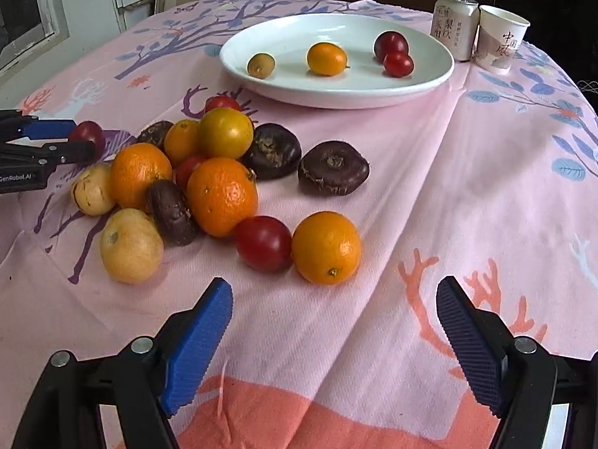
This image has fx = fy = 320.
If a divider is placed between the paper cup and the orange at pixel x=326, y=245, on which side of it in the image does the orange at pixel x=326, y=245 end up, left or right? left
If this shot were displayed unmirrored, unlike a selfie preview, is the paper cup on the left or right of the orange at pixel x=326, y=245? right
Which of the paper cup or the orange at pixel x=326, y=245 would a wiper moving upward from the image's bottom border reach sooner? the orange
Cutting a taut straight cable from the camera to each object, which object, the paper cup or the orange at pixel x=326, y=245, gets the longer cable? the paper cup
